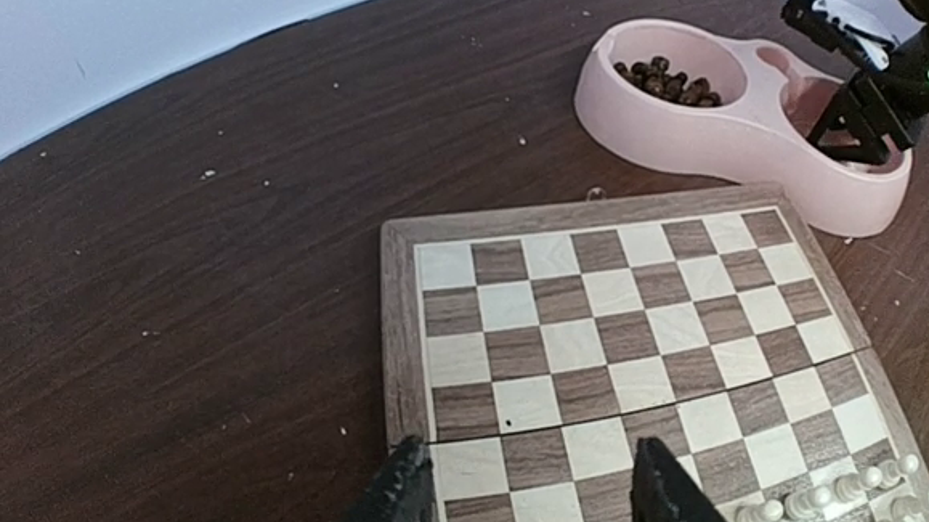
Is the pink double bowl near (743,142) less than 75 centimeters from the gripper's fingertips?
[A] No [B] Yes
[B] Yes
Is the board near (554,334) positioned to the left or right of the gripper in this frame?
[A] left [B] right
[B] right
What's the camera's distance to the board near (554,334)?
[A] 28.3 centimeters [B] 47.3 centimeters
[A] 28.3 centimeters
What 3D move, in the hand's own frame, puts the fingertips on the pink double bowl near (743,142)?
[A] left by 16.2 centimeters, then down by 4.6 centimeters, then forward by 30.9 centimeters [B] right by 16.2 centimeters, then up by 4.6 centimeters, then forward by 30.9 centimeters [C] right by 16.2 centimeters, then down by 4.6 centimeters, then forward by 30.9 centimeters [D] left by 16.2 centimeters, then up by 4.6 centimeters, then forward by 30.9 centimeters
[C] right by 16.2 centimeters, then down by 4.6 centimeters, then forward by 30.9 centimeters
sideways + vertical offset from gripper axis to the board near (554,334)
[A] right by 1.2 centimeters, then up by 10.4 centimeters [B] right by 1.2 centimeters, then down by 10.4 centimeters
[B] right by 1.2 centimeters, then down by 10.4 centimeters
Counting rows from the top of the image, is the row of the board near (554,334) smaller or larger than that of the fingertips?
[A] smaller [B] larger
[A] smaller
